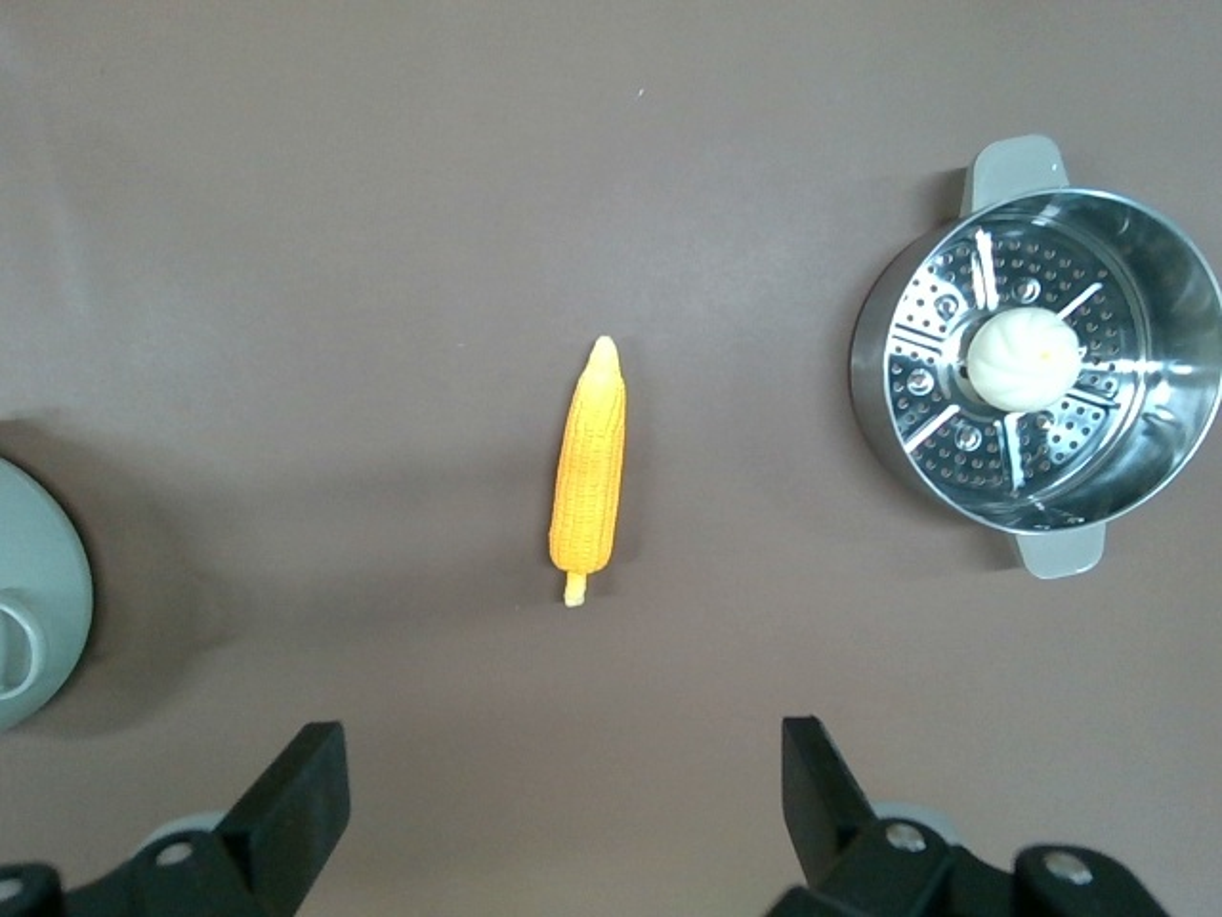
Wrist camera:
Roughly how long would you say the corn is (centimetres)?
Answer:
21.0
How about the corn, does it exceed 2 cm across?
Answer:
Yep.
